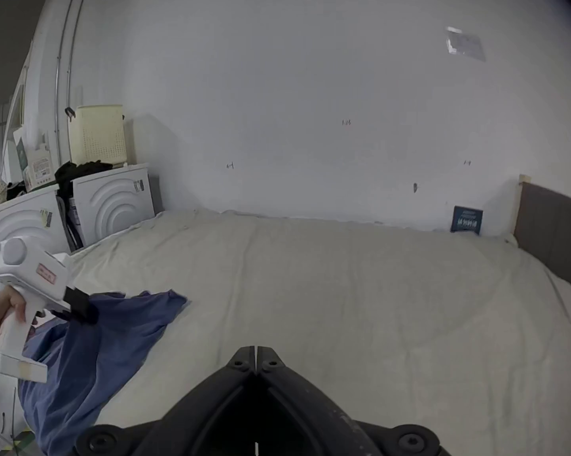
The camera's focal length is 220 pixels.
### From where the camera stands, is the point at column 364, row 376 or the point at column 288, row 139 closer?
point at column 364, row 376

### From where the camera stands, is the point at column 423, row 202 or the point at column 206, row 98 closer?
point at column 423, row 202

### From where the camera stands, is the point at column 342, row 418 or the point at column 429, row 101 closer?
point at column 342, row 418

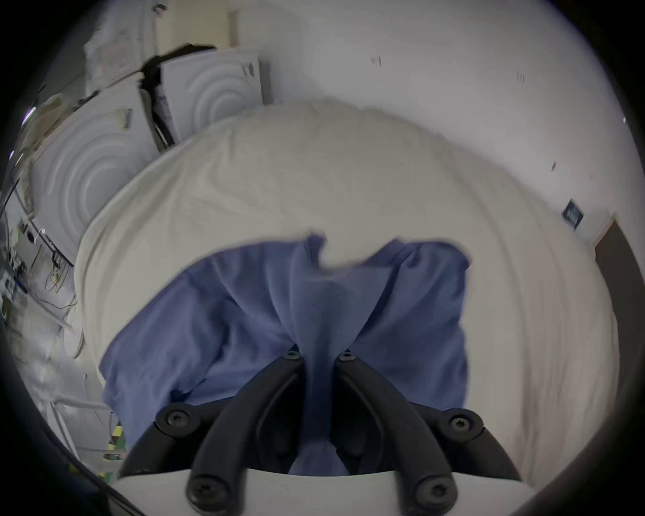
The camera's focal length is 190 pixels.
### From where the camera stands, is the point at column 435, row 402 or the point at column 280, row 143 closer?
point at column 435, row 402

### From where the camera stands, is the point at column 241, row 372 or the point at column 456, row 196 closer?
point at column 241, row 372

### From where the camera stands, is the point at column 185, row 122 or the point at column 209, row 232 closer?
point at column 209, row 232

